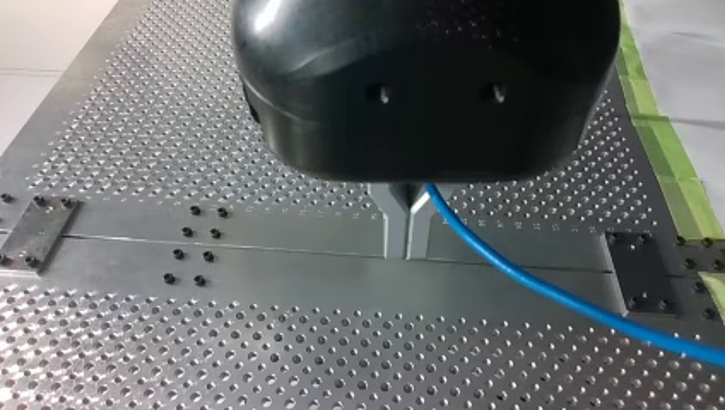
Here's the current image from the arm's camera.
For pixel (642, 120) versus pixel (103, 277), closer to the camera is pixel (103, 277).
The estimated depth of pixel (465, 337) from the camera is 19.0 inches.
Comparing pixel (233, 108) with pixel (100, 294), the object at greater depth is pixel (233, 108).
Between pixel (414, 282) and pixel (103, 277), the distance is 12.2 inches.
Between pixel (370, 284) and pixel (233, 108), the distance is 13.0 inches.
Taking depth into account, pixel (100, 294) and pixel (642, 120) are 26.9 inches apart.
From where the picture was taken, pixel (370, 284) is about 20.4 inches away.
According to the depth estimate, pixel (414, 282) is 20.5 inches from the camera.
